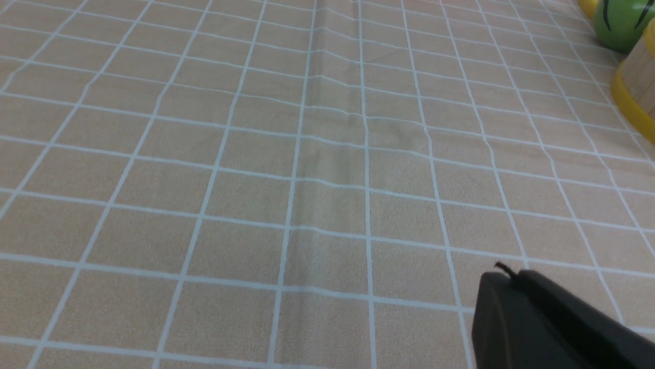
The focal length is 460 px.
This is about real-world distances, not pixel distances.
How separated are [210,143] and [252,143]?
0.028 meters

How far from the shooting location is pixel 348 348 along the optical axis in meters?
0.221

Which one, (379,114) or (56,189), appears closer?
(56,189)

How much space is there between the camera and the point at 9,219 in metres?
0.236

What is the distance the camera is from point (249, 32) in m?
0.412

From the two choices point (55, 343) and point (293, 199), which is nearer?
point (55, 343)

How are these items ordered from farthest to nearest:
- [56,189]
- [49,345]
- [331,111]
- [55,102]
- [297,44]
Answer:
[297,44] > [331,111] > [55,102] > [56,189] > [49,345]

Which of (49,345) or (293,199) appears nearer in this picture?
(49,345)

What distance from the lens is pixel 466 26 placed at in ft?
1.668

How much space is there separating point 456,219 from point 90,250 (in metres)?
0.212

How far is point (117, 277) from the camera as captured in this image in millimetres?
224

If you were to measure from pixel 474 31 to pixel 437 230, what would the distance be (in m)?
0.306

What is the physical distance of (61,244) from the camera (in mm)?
232

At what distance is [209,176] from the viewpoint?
0.283 metres

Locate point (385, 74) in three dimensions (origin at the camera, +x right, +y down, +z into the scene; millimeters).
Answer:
(48, -103, 408)

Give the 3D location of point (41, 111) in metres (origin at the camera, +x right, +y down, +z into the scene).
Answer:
(-0.184, -0.050, 0.295)

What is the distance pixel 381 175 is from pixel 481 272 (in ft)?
0.293

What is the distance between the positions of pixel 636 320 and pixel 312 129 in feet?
0.769

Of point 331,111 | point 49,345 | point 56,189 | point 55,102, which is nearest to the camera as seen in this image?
point 49,345

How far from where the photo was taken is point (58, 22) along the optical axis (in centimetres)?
36.7

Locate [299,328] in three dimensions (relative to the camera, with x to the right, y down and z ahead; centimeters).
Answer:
(-1.5, 6.7, 22.4)

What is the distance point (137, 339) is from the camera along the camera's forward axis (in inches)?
8.10
